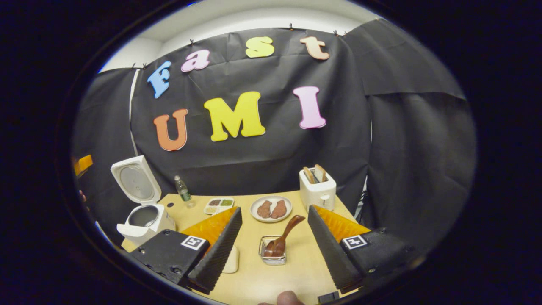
Hey, which is nearer the camera, the chopstick holder near (272, 253) or pixel (260, 225)?
A) pixel (260, 225)
B) the chopstick holder near (272, 253)
Answer:
B)
Tell me if the white toaster near (317, 191) is beyond 900 millimeters from the camera.
A) Yes
B) No
Answer:
B)
How far does the plate near (271, 209) lie from the point of view of this shot?
A) 612 millimeters
B) 296 millimeters
Answer:
A)
Between the wooden spoon near (283, 237) and pixel (338, 67), which is nearer the lens?
A) pixel (338, 67)
B) the wooden spoon near (283, 237)
Answer:
B)
Roughly how far is the wooden spoon near (283, 237) from the chopstick holder near (272, 253) in the actual scene?
A) 117 millimeters
B) 67 millimeters
C) 39 millimeters
Answer:
B)
depth of pixel (164, 121)
A) 400 millimeters
B) 1354 millimeters
C) 736 millimeters
Answer:
C)
